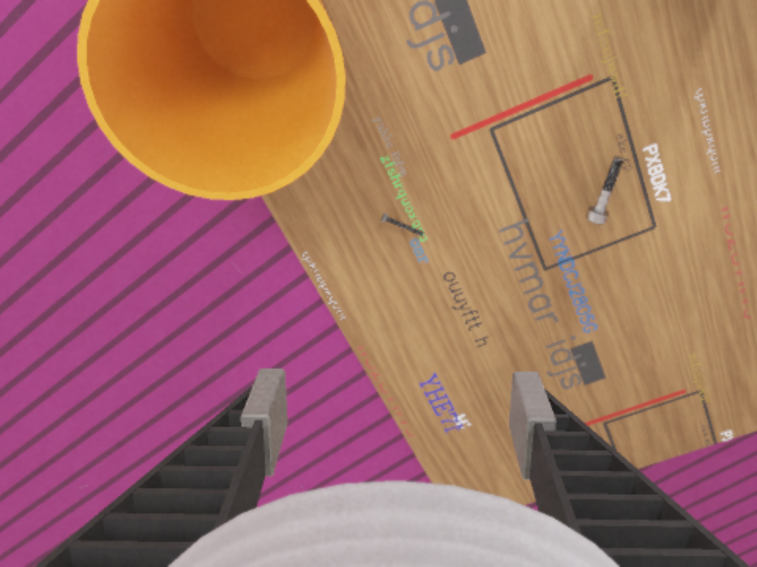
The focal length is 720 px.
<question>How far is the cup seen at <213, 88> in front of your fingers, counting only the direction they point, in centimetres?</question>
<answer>18.7</answer>
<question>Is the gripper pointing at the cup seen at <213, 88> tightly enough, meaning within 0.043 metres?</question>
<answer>no</answer>
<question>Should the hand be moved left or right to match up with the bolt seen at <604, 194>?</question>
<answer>right</answer>
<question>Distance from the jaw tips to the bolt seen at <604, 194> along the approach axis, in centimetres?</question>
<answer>22.8</answer>
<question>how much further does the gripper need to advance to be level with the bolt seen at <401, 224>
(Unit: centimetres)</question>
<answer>23.2</answer>
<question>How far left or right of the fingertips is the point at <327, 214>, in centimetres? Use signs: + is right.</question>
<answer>-4.1</answer>
